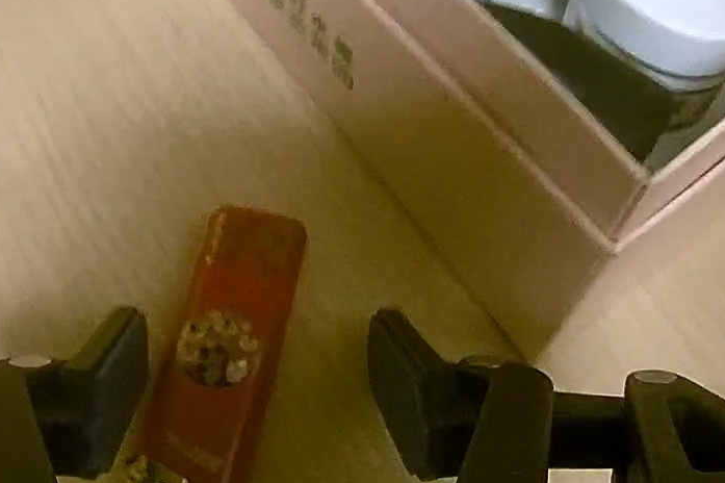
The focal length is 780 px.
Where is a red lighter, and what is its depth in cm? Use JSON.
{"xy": [186, 479], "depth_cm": 13.7}
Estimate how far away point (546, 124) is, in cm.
12.5
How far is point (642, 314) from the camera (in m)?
0.167
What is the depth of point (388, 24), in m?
0.155
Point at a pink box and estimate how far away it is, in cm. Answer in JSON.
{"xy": [515, 182], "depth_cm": 13.9}
